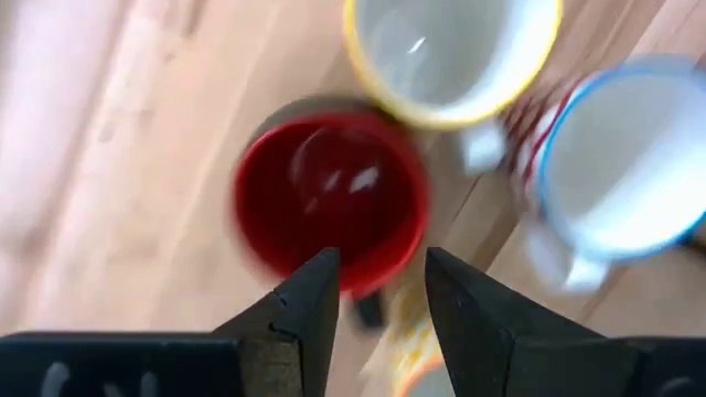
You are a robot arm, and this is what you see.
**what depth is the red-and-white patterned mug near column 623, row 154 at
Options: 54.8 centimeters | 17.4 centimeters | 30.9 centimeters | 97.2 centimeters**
17.4 centimeters

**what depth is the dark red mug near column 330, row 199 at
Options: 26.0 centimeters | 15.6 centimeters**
26.0 centimeters

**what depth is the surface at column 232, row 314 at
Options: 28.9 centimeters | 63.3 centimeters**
28.9 centimeters

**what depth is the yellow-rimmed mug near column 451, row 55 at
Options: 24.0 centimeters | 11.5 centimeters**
24.0 centimeters

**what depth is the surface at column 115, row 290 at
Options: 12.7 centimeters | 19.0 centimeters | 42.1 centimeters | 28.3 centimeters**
28.3 centimeters

